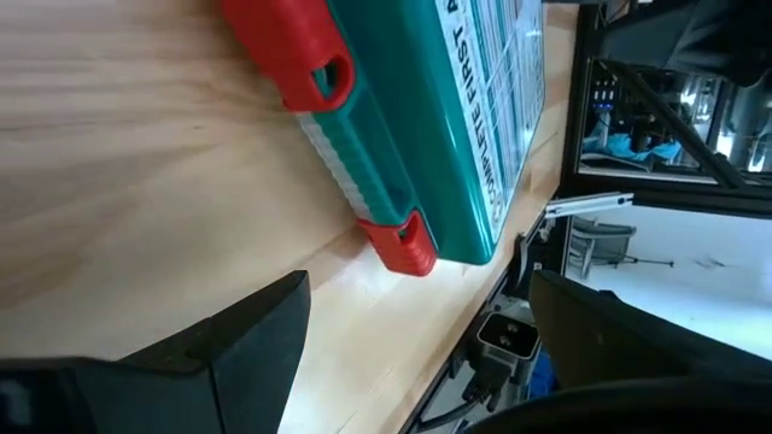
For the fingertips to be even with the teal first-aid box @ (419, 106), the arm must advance 0.5 in.
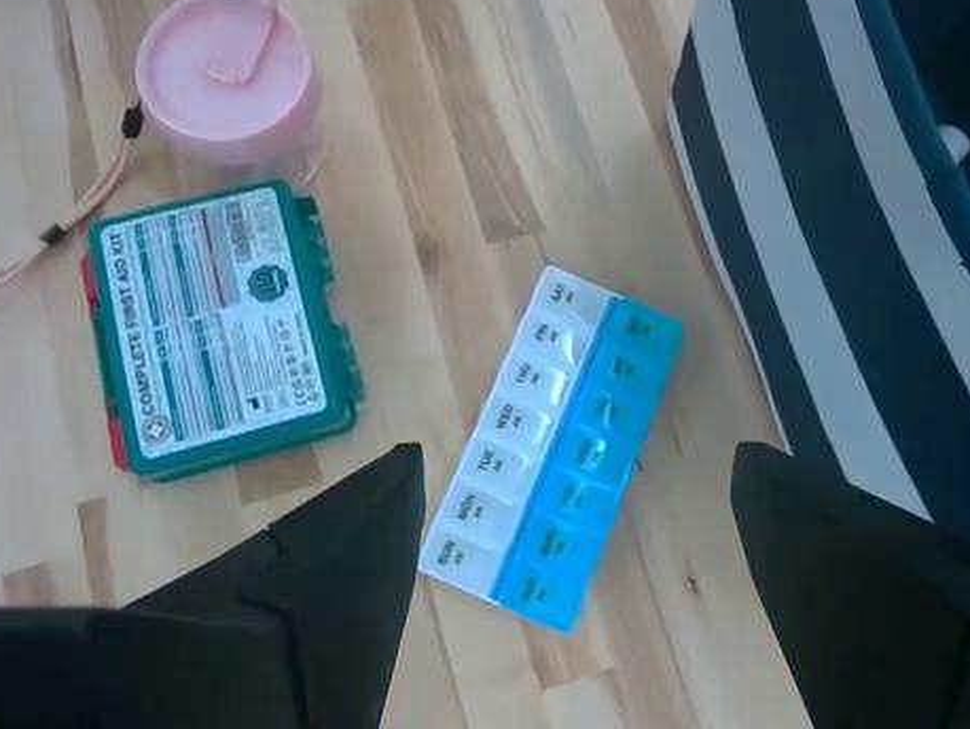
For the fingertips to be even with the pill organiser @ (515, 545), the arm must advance 8.4 in.
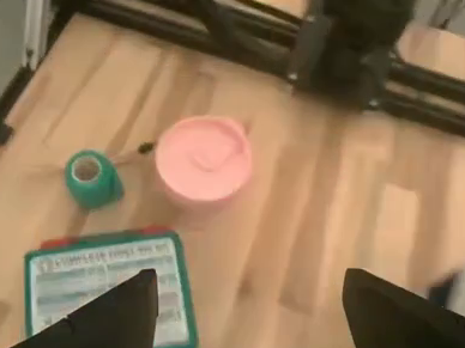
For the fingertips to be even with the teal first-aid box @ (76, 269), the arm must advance 8.6 in.
